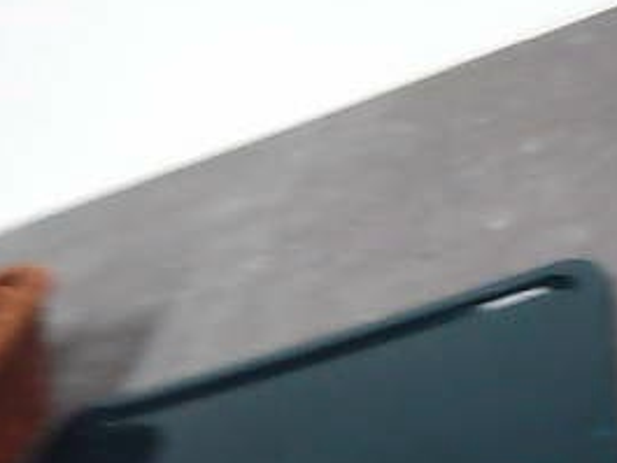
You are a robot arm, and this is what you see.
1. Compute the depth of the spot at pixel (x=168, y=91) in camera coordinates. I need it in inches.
30.7
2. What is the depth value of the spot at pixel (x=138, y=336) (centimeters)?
56.6
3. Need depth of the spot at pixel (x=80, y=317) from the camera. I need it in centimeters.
62.6
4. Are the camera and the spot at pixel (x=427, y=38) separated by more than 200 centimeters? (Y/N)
N
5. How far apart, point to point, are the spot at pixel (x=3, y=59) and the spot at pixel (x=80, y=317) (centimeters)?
25.0
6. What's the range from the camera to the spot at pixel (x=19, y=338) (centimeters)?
50.0
